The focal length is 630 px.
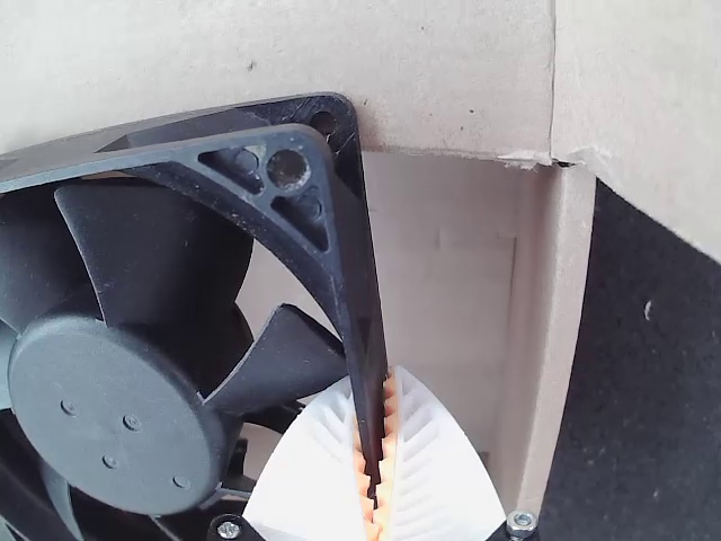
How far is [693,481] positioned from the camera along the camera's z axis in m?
0.212

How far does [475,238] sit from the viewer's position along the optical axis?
0.643ft

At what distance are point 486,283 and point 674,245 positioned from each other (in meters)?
0.067

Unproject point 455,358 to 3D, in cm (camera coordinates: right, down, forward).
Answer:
(3.0, 2.6, 21.2)

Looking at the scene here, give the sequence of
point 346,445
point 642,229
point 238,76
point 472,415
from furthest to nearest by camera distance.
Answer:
point 472,415 → point 642,229 → point 346,445 → point 238,76

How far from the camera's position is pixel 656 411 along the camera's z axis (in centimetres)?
20.6

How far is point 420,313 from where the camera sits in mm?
208

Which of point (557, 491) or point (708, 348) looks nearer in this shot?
point (708, 348)

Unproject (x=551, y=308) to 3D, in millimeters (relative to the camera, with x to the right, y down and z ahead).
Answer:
(34, 4, 111)

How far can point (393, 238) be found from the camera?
0.660ft

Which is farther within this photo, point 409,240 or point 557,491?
point 557,491

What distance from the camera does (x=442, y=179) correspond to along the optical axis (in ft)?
0.628

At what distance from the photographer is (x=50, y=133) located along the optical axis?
10.6cm

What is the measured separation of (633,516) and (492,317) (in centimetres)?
11.4

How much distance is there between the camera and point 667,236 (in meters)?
0.184

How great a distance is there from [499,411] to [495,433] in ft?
0.041

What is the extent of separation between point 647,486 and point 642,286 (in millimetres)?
88
